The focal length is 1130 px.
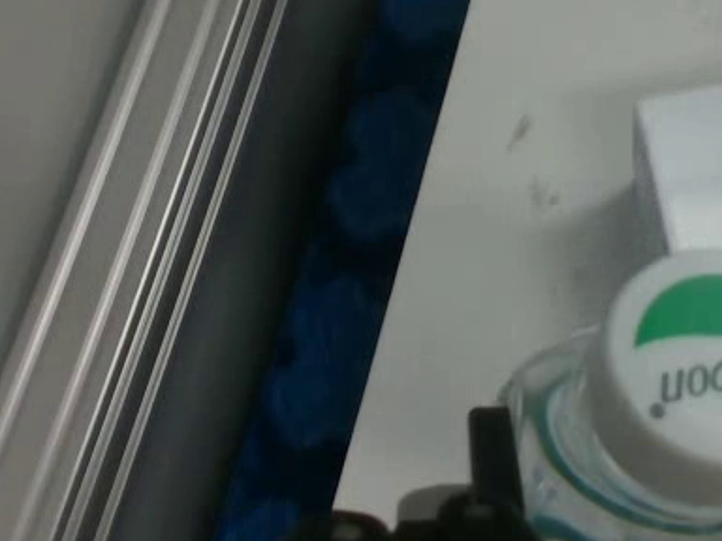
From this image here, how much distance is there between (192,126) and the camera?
0.577 metres

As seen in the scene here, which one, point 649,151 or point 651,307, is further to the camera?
point 649,151

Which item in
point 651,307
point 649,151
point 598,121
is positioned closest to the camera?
point 651,307

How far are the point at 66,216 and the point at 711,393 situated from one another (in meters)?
0.476

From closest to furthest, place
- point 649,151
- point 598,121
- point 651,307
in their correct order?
point 651,307
point 649,151
point 598,121

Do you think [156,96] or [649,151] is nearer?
[649,151]

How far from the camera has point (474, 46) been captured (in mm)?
564

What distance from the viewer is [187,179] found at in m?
0.577

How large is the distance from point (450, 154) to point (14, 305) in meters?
0.219

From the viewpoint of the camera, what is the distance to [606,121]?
533 millimetres

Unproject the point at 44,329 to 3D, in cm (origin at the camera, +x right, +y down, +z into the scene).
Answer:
(-14.8, 2.8, 55.3)

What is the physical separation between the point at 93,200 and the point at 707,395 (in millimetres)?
473

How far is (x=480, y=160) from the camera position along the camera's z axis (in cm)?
54.1

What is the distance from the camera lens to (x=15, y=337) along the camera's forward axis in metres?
0.559

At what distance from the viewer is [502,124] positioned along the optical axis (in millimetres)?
545

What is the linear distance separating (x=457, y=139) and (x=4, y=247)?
0.713 ft

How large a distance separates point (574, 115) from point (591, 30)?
0.155 ft

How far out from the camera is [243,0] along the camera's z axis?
60.7 cm

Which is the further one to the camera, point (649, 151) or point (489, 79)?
point (489, 79)

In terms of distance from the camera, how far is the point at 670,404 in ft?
0.442

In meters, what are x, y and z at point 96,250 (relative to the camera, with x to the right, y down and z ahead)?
(-0.126, -0.010, 0.561)

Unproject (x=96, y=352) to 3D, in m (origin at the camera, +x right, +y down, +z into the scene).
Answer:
(-0.123, 0.038, 0.545)

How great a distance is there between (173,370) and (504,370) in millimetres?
177
